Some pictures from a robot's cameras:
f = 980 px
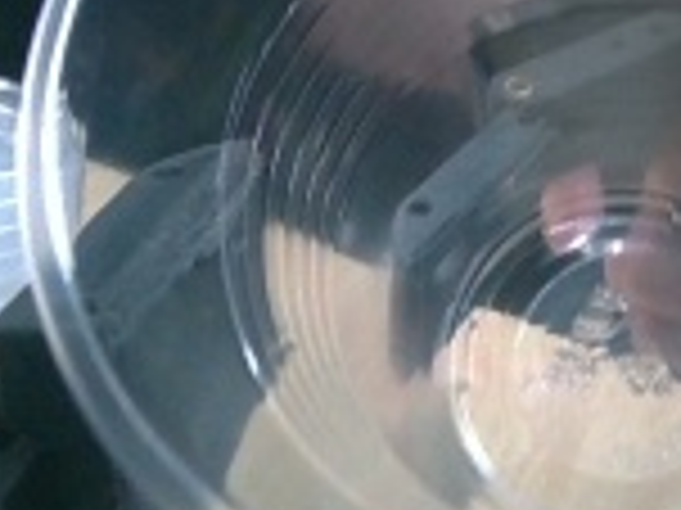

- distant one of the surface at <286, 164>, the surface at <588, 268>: surface at <588, 268>
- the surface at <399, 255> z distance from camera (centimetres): 14
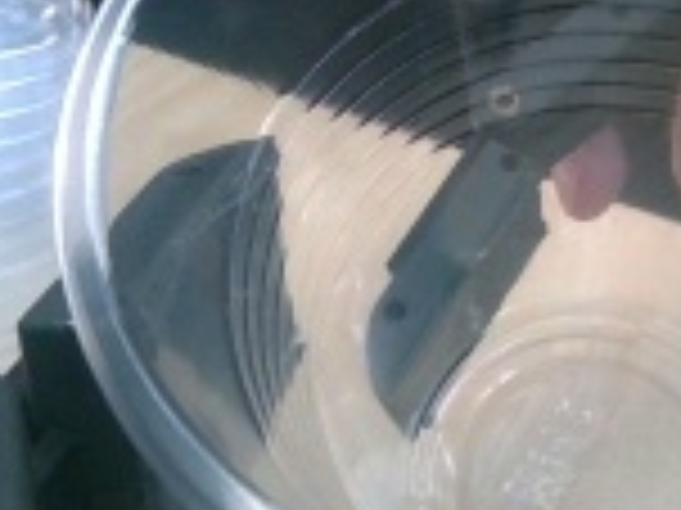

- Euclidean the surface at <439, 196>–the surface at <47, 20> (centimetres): 9
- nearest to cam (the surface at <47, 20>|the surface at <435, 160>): surface at <435, 160>
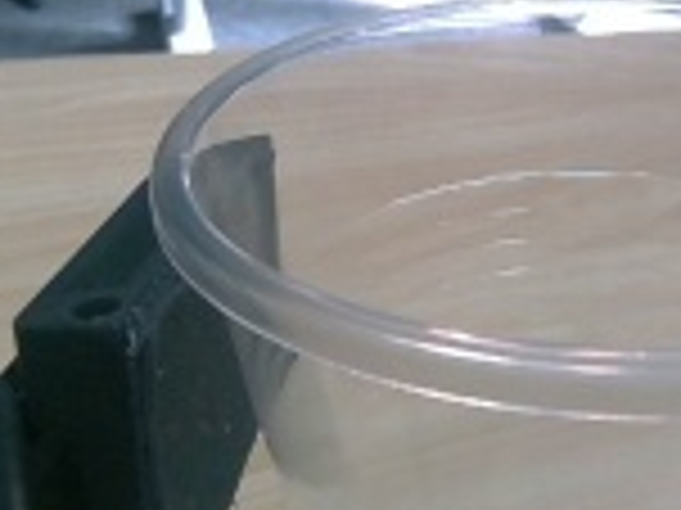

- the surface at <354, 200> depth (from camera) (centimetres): 12
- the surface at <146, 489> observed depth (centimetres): 8
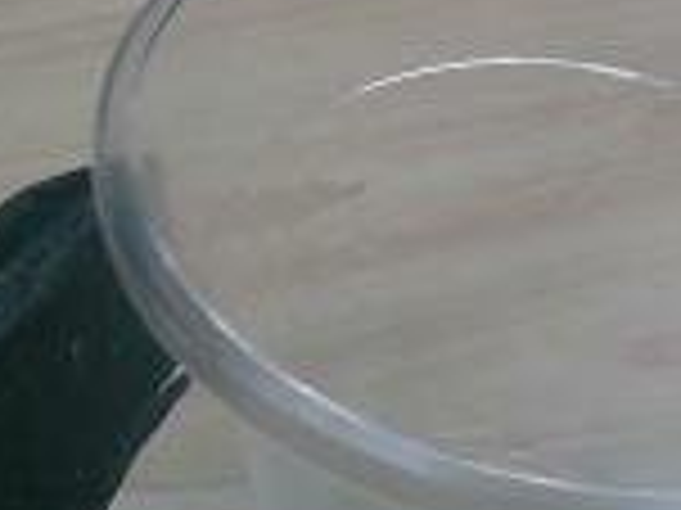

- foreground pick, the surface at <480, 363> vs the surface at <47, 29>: surface at <480, 363>
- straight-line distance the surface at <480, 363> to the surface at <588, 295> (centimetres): 3
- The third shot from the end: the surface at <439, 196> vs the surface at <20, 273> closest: surface at <439, 196>
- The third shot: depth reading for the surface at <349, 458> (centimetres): 7
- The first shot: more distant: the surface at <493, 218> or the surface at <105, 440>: surface at <493, 218>
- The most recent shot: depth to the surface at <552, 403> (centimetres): 16
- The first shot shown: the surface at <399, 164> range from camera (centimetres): 14
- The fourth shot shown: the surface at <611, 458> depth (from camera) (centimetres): 15
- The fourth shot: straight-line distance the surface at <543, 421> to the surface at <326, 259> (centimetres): 5
